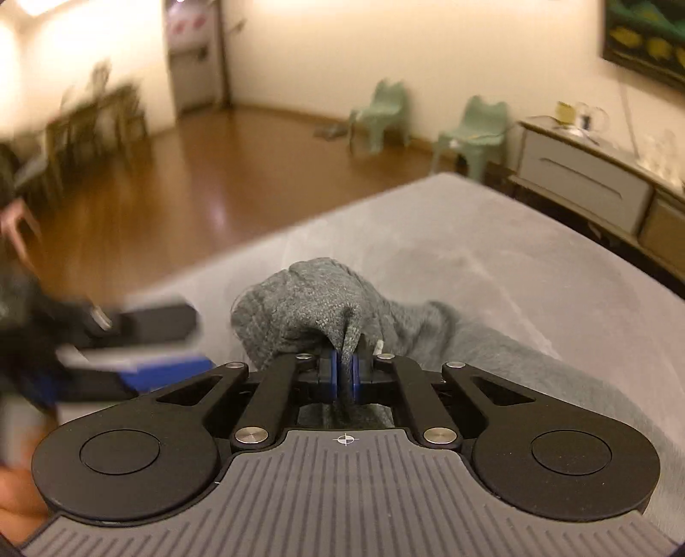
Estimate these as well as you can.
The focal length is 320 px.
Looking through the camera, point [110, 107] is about 2.66 meters away.
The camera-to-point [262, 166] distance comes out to 2.06 meters.
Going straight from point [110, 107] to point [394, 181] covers 3.65 meters.
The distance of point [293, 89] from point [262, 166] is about 1.81 meters.
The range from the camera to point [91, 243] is 1.54 meters.
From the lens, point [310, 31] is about 2.54 meters away.
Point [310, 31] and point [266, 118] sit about 1.16 meters from each other.
